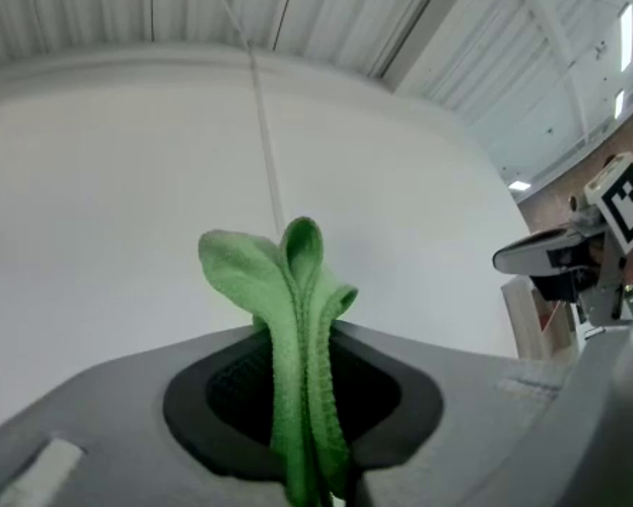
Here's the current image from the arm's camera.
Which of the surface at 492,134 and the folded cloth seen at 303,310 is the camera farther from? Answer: surface at 492,134
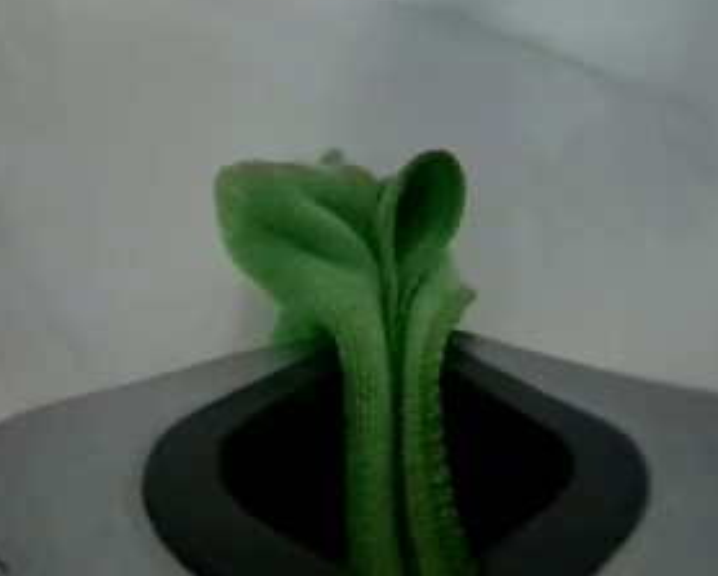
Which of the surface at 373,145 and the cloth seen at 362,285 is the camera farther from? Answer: surface at 373,145
